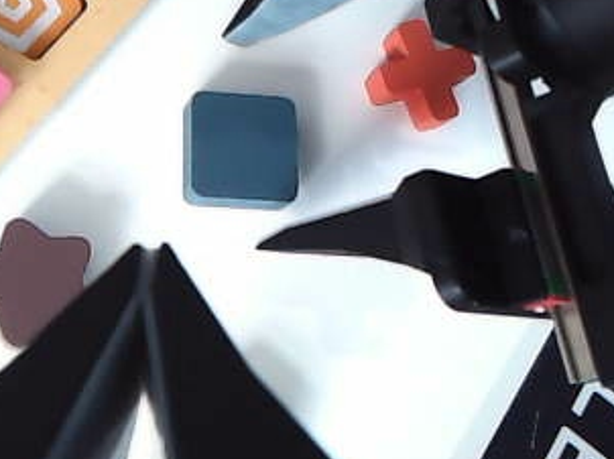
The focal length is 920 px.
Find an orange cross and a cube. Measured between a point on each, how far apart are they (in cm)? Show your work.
Orange cross: at (419, 72), depth ≈ 28.8 cm
Cube: at (242, 151), depth ≈ 26.6 cm
Difference across the image ≈ 6.1 cm
Depth difference = 28.8 − 26.6 = 2.2 cm
Straight-line distance = √(difference across the image² + depth difference²) = √(6.1² + 2.2²) = 6.5 cm
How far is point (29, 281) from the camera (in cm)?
24.2
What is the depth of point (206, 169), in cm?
26.2
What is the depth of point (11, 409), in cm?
7.7
